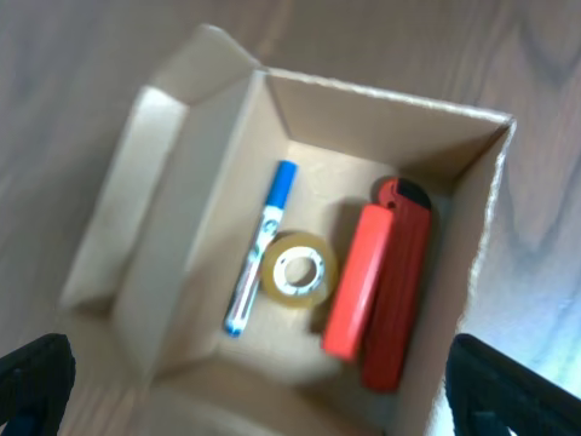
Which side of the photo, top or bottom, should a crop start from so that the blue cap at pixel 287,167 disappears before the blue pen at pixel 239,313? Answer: top
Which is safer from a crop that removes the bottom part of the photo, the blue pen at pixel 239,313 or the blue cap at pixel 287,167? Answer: the blue cap
